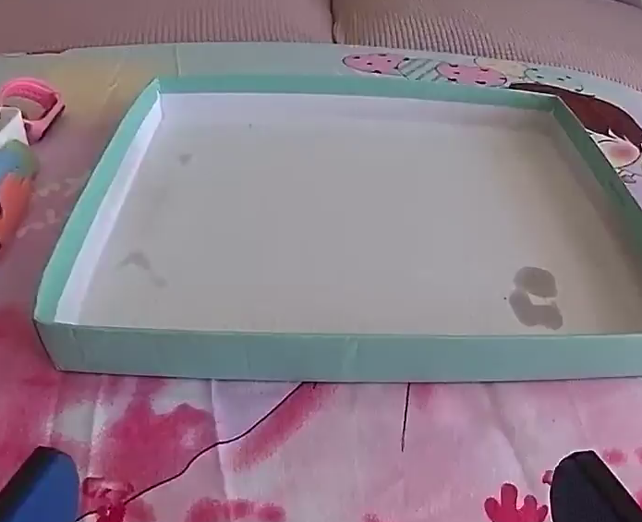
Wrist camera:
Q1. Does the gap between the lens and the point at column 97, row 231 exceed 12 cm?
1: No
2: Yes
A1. 2

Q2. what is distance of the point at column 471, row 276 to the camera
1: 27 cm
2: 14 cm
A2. 1

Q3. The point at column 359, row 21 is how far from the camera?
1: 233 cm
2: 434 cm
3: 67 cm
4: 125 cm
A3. 3

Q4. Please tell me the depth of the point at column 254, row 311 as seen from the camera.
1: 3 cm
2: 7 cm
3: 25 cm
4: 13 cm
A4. 3

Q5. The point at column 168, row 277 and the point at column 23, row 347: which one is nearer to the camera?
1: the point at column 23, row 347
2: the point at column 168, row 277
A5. 1

